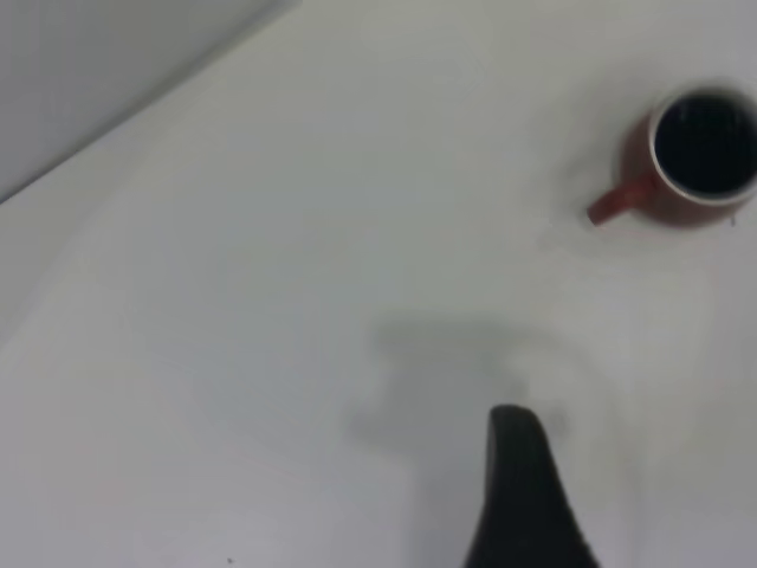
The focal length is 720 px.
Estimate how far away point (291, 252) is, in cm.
60.1
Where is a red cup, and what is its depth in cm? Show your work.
Location: (651, 188)
Endpoints: (671, 95), (671, 224)
Size in the image = 224 - 95 = 129 px
Physical size ≈ 9.4 cm
Distance from the camera = focal length * physical size / size in the image = 720 * 9.4 / 129 = 52.5 cm
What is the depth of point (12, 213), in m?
0.639
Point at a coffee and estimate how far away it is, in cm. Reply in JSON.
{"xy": [705, 141], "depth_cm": 51.7}
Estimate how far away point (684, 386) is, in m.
0.553
